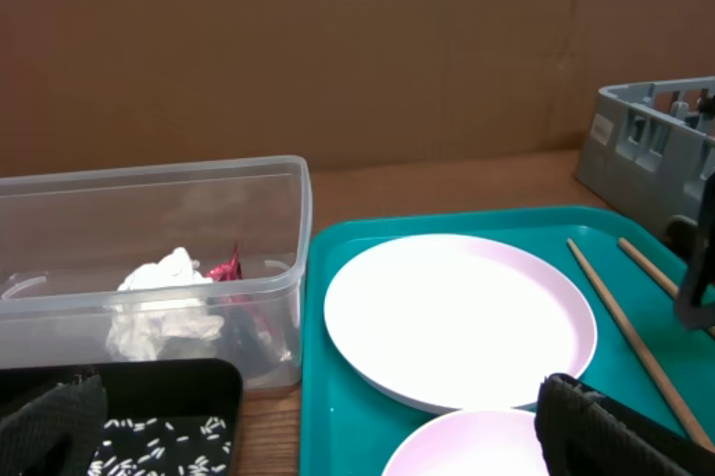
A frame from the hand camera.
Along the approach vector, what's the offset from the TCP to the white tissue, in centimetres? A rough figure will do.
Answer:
about 13 cm
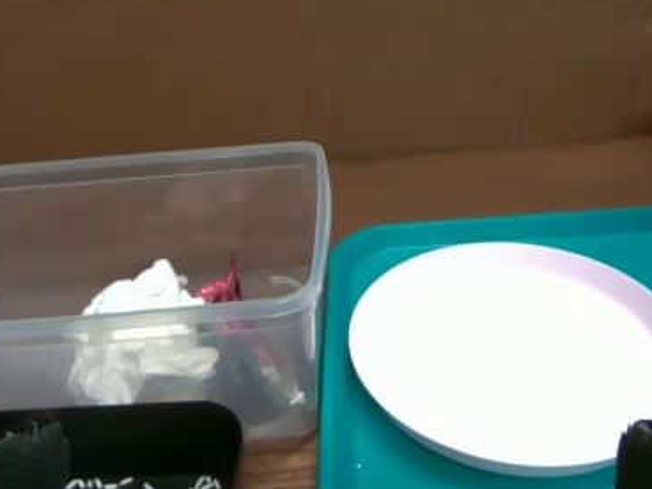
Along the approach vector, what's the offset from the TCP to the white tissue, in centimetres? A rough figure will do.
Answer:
about 13 cm
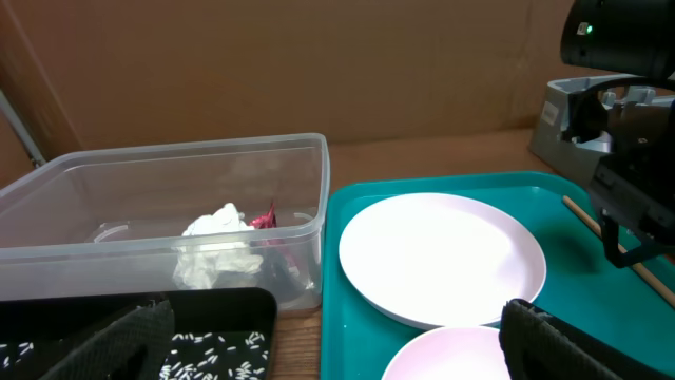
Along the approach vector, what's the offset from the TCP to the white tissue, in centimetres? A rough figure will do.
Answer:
about 13 cm
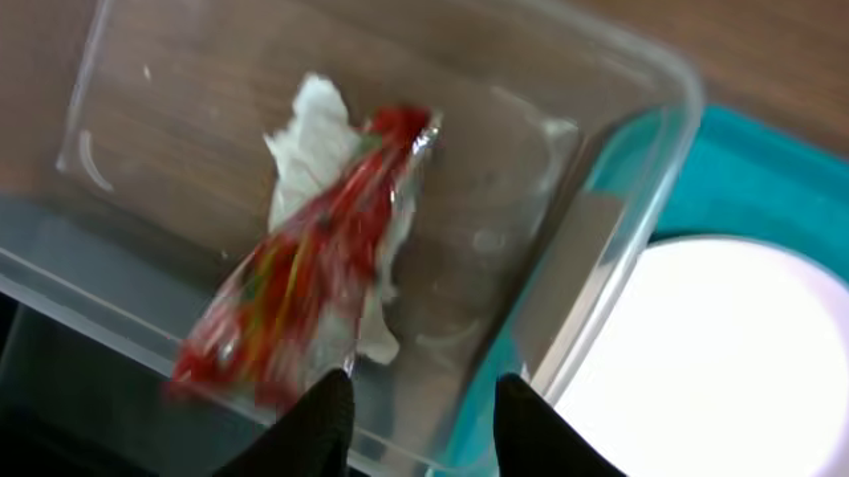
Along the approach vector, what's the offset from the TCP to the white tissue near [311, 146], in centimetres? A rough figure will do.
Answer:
about 14 cm
